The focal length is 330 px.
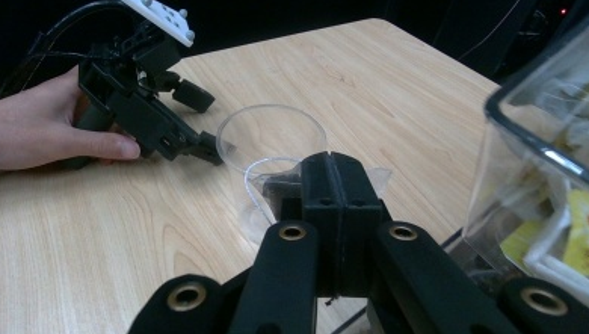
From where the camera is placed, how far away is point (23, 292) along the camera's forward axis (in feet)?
0.731

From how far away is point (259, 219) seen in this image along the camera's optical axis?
27.4 cm

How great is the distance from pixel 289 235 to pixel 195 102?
31.0 cm

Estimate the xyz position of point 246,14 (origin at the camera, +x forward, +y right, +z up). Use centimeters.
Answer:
(116.3, -16.9, 54.3)

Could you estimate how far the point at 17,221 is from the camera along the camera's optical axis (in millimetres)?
260

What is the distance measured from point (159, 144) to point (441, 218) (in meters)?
0.247

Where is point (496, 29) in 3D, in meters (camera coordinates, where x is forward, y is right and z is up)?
(1.234, 0.767, 0.523)

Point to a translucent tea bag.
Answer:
[278, 189]

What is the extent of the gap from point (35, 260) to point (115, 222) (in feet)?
0.186

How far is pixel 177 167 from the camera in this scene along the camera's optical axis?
1.021 ft

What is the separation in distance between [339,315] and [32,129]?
10.48 inches

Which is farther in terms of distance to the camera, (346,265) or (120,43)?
(120,43)

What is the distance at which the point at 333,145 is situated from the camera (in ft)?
1.141

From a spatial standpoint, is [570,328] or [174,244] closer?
[570,328]

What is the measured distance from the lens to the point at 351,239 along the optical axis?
8.2 centimetres

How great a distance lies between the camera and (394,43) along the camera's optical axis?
528mm

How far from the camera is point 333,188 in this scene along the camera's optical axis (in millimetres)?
90

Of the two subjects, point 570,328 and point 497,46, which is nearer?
point 570,328
